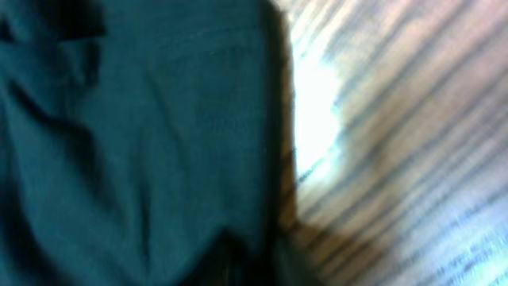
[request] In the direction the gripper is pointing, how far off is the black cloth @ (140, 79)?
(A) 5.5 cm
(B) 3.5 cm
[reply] (B) 3.5 cm
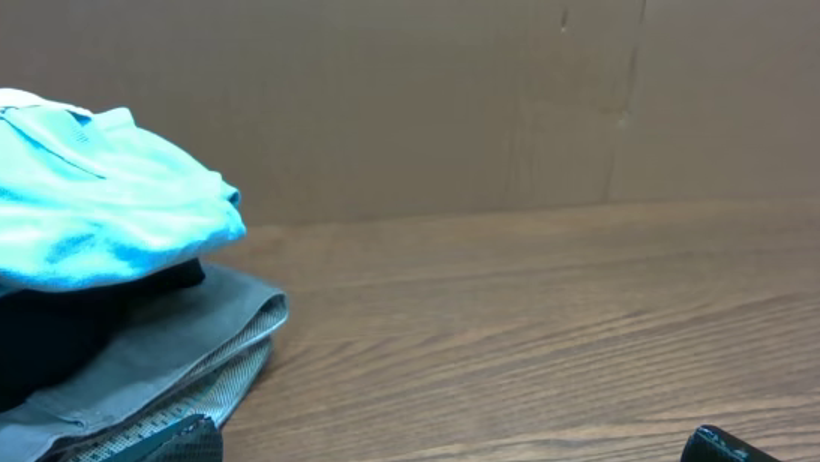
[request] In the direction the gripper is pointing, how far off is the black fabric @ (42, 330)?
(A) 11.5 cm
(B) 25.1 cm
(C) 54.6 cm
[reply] (A) 11.5 cm
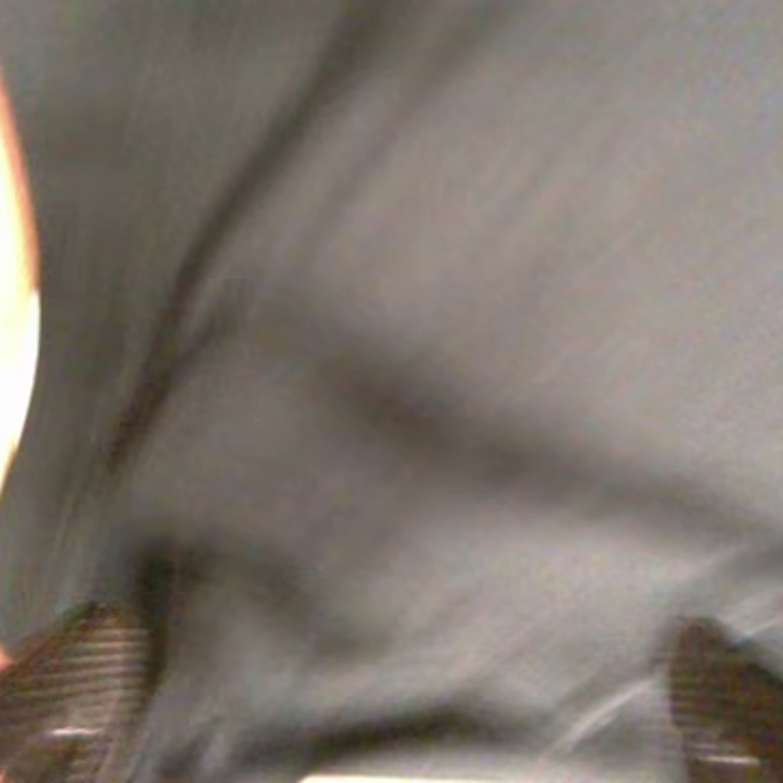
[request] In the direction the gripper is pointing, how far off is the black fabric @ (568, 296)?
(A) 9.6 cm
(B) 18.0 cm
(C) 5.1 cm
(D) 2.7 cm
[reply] (A) 9.6 cm
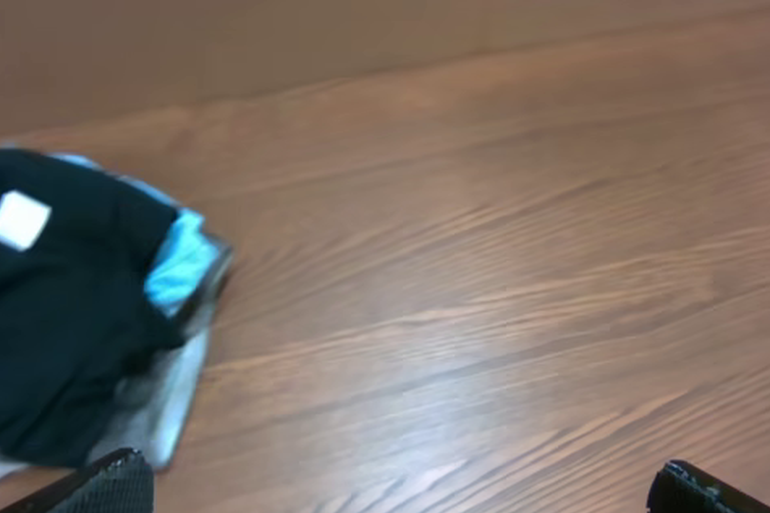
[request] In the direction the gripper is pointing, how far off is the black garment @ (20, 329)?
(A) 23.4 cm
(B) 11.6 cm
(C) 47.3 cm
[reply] (A) 23.4 cm
